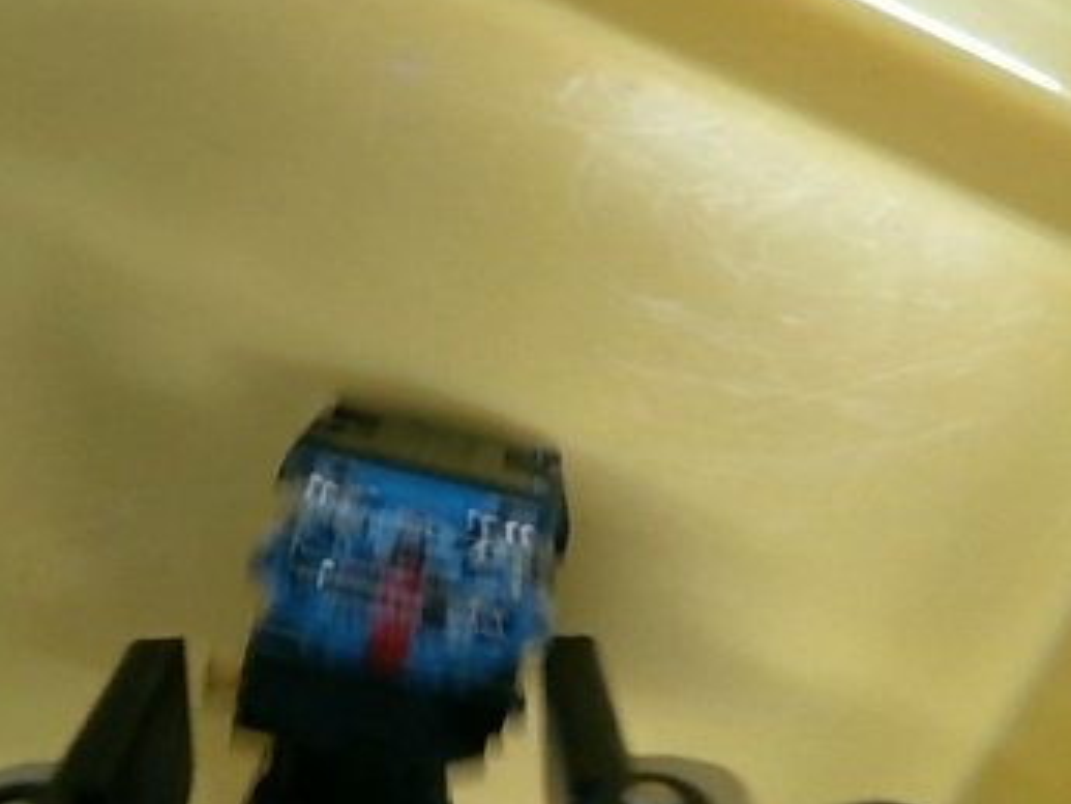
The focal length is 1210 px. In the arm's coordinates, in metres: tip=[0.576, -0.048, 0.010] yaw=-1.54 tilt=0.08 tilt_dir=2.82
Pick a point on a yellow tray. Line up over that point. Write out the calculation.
Yellow tray: pixel (57, 20)
Where the gripper would land: (363, 702)
Offset right in the picture ≈ -0.039 m
Offset up in the picture ≈ 0.091 m
Picture right, in the arm's axes = (cos(yaw), sin(yaw)) = (cos(-1.54), sin(-1.54)) = (0.031, -1.000)
Picture up, in the arm's axes = (-sin(yaw), cos(yaw)) = (1.000, 0.031)
Move = offset right · picture right + offset up · picture up = -0.039 · (0.031, -1.000) + 0.091 · (1.000, 0.031) = (0.090, 0.042) m
Target = tip + move = (0.576, -0.048) + (0.090, 0.042) = (0.666, -0.006) m
Length of the move = √(0.090² + 0.042²) = 0.099 m
Lined up to begin with (within 0.02 m)? 0.099 ≥ 0.02, so no
